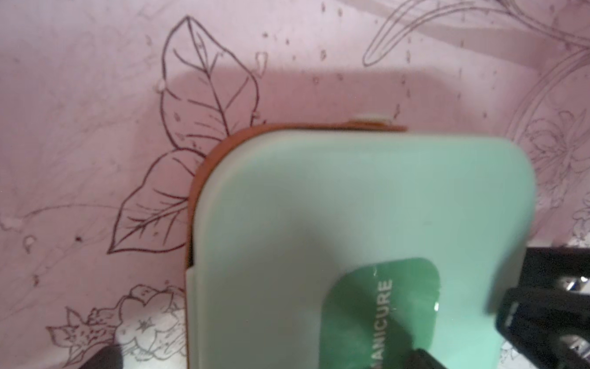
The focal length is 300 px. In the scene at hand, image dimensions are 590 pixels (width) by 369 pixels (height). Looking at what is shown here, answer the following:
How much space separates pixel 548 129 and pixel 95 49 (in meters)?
0.170

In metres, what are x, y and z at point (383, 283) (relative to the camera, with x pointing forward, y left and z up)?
(0.085, -0.024, -0.026)

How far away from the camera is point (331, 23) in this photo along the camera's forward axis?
0.092 m

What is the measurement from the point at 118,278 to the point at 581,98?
193 mm

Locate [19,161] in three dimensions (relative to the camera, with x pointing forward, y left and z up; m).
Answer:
(0.068, 0.070, 0.006)

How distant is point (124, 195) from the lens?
7.9 centimetres

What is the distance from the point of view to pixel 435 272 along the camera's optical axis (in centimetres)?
9.2

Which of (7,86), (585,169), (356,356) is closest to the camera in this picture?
(7,86)

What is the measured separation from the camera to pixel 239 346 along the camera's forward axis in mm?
71

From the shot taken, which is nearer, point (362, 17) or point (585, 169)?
point (362, 17)

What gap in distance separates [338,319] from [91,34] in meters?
0.094

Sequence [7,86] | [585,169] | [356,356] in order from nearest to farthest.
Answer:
[7,86], [356,356], [585,169]

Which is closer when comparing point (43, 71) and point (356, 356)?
point (43, 71)

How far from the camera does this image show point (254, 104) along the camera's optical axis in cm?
8.8

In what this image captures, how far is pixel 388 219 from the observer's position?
81 mm

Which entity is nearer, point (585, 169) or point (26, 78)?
point (26, 78)

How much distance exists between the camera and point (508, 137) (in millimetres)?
130

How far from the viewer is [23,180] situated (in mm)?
69

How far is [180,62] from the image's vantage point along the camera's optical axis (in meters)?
0.078

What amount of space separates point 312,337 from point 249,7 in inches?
3.39

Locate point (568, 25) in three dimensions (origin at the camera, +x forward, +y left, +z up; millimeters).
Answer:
(129, -105, 57)

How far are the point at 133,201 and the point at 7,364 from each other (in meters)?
0.058

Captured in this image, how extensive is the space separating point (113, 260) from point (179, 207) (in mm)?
24
